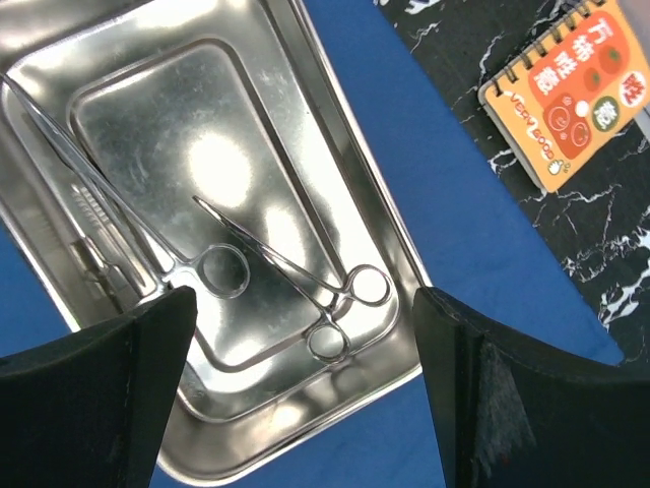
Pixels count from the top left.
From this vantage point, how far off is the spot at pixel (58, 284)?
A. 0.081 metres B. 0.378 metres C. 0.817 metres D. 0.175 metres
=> D
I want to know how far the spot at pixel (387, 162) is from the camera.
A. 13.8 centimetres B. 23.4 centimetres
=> B
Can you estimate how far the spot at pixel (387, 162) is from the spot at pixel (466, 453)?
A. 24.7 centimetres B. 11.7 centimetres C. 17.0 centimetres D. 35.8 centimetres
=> C
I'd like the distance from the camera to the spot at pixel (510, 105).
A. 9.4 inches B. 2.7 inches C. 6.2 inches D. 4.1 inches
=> A
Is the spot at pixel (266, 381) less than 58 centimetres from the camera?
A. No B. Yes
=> B
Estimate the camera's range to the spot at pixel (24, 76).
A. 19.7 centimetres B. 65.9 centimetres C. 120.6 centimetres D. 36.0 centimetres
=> A
